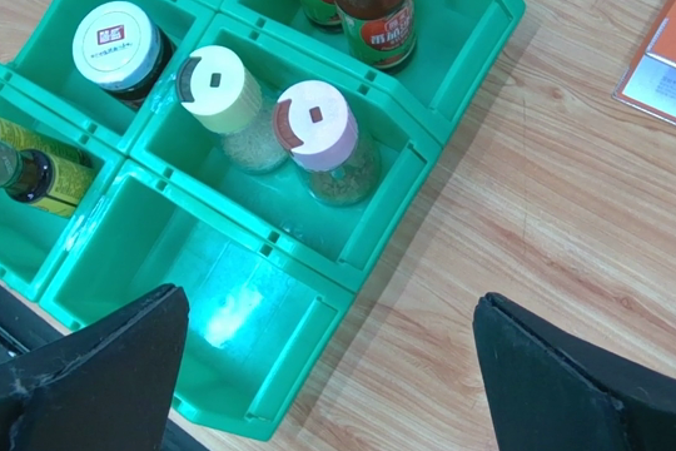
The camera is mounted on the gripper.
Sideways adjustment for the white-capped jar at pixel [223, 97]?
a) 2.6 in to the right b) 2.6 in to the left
b)

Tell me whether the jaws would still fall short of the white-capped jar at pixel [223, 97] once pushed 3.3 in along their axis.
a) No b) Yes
b)

